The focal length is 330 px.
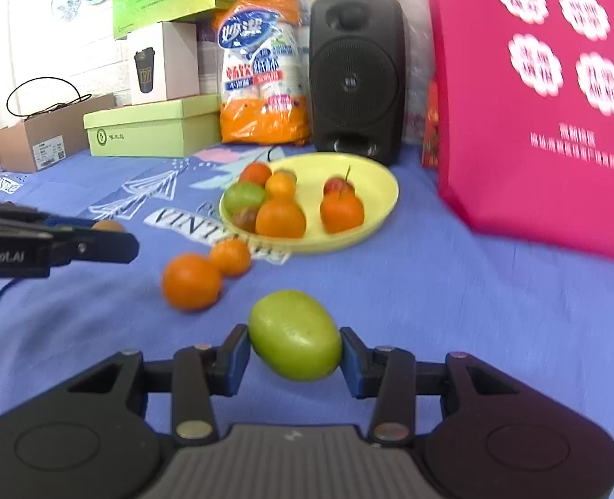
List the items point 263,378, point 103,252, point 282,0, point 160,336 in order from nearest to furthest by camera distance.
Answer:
point 103,252 → point 263,378 → point 160,336 → point 282,0

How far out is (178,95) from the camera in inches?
20.72

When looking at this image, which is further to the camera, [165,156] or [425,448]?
[165,156]

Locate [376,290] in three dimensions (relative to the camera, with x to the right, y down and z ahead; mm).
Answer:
(51, 30, 241)

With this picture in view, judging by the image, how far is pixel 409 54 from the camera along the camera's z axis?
44.4cm

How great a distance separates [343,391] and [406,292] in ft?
0.31

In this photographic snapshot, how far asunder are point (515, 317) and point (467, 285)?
0.05 metres

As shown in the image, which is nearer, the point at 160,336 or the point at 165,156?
the point at 160,336

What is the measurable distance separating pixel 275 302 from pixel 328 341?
0.03 metres

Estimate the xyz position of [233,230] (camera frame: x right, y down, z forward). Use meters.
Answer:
(-0.066, -0.017, 0.295)

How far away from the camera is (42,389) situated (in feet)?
0.51

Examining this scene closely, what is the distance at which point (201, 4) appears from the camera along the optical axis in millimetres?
410

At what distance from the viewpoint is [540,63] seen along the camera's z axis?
0.825ft

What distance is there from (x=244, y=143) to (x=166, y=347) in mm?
402

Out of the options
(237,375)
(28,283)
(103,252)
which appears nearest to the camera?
(237,375)

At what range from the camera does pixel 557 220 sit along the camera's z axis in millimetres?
258

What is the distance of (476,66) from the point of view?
0.871ft

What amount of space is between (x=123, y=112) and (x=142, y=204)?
25.6 cm

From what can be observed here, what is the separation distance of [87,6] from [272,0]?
0.56 m

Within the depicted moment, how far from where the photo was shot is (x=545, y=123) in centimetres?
25.7

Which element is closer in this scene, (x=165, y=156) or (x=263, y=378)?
(x=263, y=378)

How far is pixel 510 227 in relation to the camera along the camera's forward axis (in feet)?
0.90

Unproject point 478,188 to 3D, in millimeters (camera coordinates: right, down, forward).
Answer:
(156, -55, 273)
